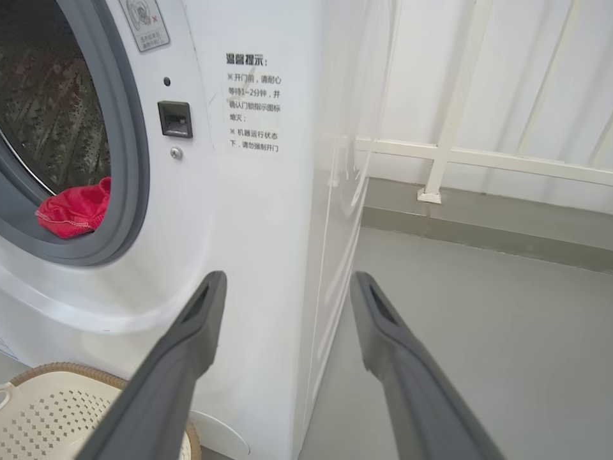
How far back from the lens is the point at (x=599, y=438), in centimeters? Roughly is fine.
51 cm
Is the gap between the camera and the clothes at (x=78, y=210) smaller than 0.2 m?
No
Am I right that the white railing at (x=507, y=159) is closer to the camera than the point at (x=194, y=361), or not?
No
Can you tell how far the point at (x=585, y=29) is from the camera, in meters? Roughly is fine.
0.90 m
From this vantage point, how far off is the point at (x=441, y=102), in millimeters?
1078 mm
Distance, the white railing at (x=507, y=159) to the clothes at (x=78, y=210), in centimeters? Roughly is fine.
112 cm
